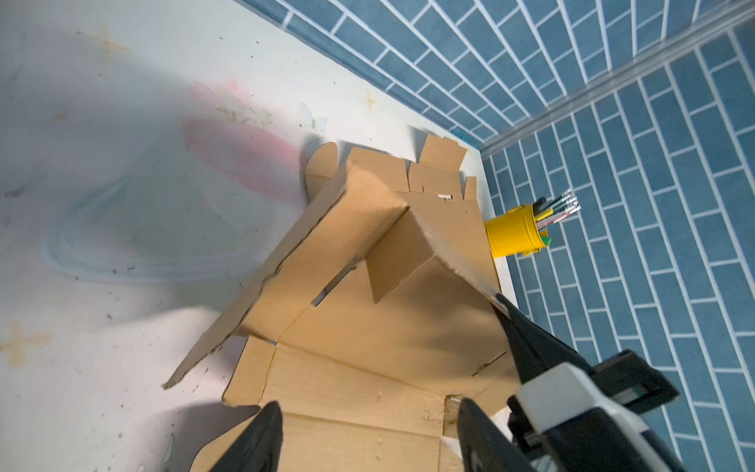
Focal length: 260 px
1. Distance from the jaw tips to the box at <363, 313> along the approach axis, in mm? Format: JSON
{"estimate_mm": 132}
